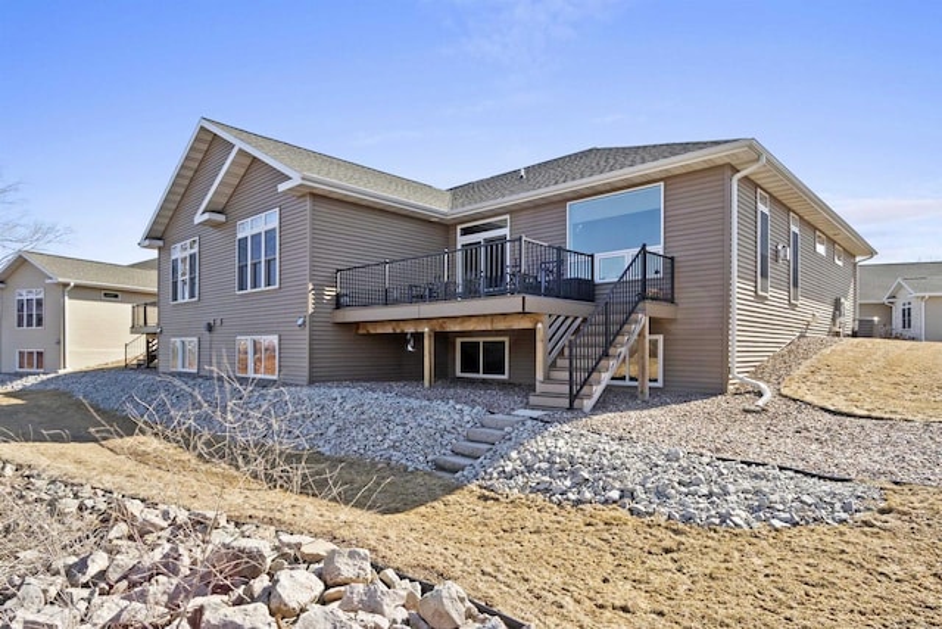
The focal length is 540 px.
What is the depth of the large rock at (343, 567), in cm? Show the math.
Edge pixels: (321, 568), (372, 568)
True span: about 34.4 cm
Span in the image = 372 - 321 = 51 px
Depth = focal length * true span / span in the image = 540 * 34.4 / 51 = 364.2 cm
